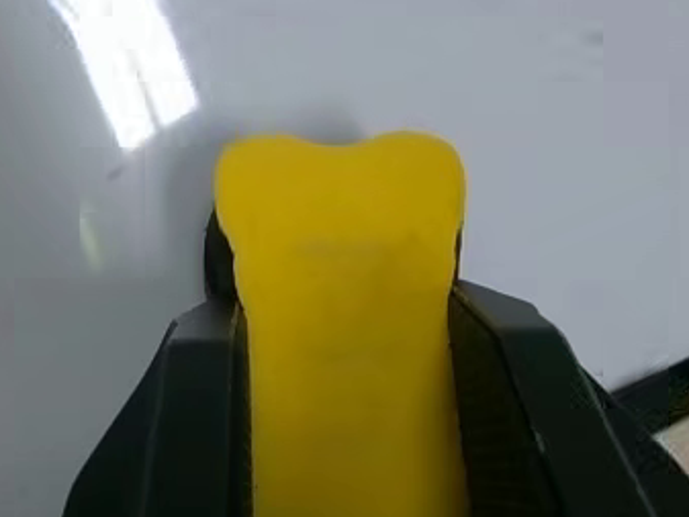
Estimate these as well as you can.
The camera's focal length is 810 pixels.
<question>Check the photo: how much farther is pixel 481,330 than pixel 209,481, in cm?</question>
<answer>Approximately 2.0 cm.</answer>
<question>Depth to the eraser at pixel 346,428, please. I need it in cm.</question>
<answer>Approximately 8.8 cm.</answer>
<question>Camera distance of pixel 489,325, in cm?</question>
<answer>Approximately 8.4 cm.</answer>
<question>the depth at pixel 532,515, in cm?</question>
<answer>Approximately 6.9 cm.</answer>
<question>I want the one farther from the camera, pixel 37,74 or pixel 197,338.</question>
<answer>Pixel 37,74.</answer>
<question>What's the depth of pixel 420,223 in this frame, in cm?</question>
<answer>Approximately 9.9 cm.</answer>
